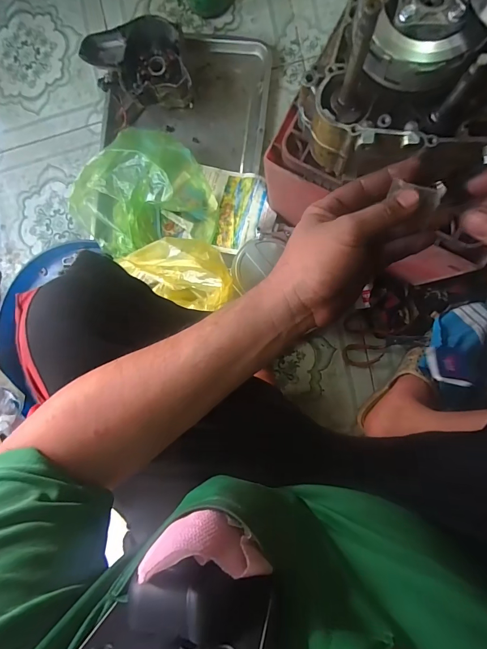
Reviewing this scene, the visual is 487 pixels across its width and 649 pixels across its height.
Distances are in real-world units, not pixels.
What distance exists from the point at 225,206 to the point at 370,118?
0.399 meters

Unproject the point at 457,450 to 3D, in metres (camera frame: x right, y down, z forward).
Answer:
(0.214, 0.126, 0.338)

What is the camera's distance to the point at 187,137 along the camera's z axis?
0.725 metres

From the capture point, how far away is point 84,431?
0.241 m

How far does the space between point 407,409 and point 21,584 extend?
1.785 feet

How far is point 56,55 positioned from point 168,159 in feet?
1.220

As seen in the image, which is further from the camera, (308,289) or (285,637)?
(308,289)

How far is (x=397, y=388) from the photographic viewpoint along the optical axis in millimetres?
601

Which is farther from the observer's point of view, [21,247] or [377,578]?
[21,247]

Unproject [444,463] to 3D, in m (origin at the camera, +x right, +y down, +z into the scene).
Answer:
(0.197, 0.137, 0.332)

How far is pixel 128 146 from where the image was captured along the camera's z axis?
2.171 feet

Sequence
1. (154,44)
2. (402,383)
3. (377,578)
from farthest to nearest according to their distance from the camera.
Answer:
(154,44)
(402,383)
(377,578)

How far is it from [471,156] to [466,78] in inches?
3.26

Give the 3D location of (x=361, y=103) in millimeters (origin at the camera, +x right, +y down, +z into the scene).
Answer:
(122, -229, 351)

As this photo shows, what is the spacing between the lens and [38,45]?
2.504 feet

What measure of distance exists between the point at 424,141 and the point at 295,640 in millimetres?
404

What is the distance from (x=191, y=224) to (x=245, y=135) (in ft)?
0.728

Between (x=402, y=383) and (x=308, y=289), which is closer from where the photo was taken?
(x=308, y=289)

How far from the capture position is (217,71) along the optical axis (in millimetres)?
718

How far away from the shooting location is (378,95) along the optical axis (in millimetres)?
339

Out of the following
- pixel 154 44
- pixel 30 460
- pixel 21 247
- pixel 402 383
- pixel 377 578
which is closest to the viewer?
pixel 377 578

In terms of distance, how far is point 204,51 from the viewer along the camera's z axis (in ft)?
2.356

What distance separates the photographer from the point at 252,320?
0.840 feet
